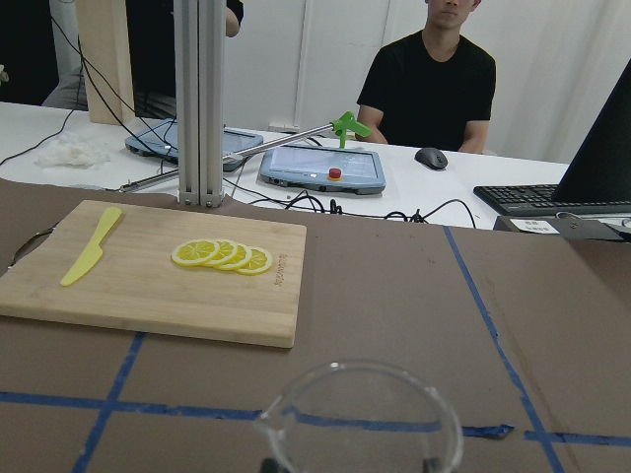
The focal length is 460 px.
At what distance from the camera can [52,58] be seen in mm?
2261

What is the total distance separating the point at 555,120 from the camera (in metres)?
2.31

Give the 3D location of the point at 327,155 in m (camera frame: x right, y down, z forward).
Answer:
(0.029, -0.207, 1.179)

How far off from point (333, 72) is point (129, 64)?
139.0cm

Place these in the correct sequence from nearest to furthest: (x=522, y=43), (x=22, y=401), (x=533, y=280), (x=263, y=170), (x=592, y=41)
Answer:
(x=22, y=401) < (x=533, y=280) < (x=263, y=170) < (x=592, y=41) < (x=522, y=43)

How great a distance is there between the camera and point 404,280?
61.3 centimetres

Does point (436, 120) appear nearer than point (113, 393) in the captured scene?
No

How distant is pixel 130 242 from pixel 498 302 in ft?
1.58

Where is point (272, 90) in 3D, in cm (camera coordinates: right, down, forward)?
(-24.2, -79.5, 250.1)

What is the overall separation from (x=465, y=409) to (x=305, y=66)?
227.4 cm

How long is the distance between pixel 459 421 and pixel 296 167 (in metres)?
0.77

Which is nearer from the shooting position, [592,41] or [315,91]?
[592,41]

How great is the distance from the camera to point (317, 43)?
2384 millimetres

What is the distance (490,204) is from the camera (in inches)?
42.96

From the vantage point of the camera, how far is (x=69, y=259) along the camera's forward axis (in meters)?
0.54

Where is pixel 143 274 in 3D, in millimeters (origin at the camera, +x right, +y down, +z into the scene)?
(-202, 46, 532)

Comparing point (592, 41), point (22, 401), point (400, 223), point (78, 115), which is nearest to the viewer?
point (22, 401)

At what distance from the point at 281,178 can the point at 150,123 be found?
0.51 meters

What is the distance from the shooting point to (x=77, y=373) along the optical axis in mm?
422

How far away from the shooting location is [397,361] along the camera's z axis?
0.48 metres

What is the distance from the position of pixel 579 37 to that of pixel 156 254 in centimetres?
231.4

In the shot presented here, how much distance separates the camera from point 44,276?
508mm

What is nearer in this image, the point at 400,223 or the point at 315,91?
the point at 400,223
